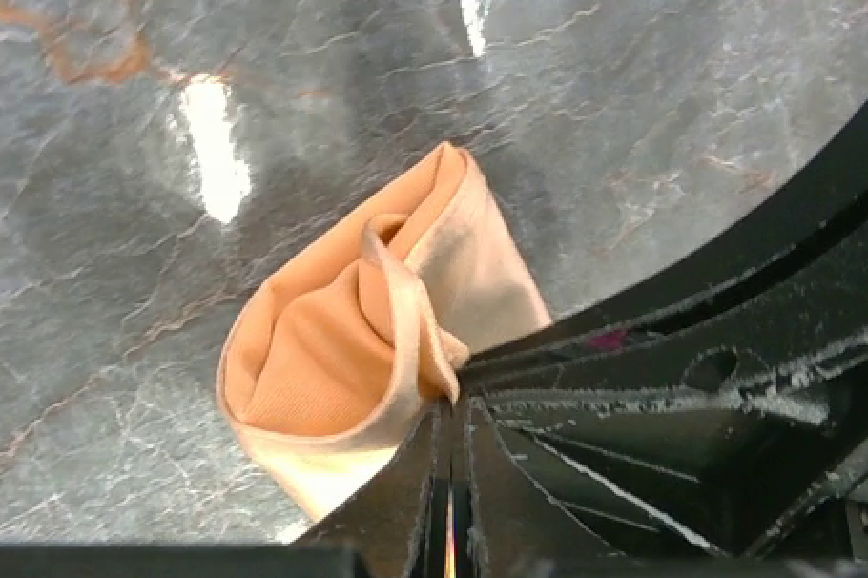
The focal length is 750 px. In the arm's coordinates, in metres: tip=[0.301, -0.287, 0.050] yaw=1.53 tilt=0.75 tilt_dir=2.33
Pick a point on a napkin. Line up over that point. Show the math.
Napkin: pixel (338, 350)
Where the gripper would land: (362, 349)
Gap right in the image ≈ -0.017 m
Gap up in the image ≈ 0.013 m
Image right, in the arm's axes = (cos(yaw), sin(yaw)) = (cos(1.53), sin(1.53)) = (0.041, 0.999)
Image up, in the arm's axes = (-sin(yaw), cos(yaw)) = (-0.999, 0.041)
Move = gap right * image right + gap up * image up = -0.017 * (0.041, 0.999) + 0.013 * (-0.999, 0.041) = (-0.014, -0.016) m
Goal = tip + move = (0.301, -0.287) + (-0.014, -0.016) = (0.287, -0.303) m
Distance to move = sqrt((-0.014)^2 + (-0.016)^2) = 0.021 m
Lined up to begin with (within 0.02 m)? 0.021 >= 0.02, so no
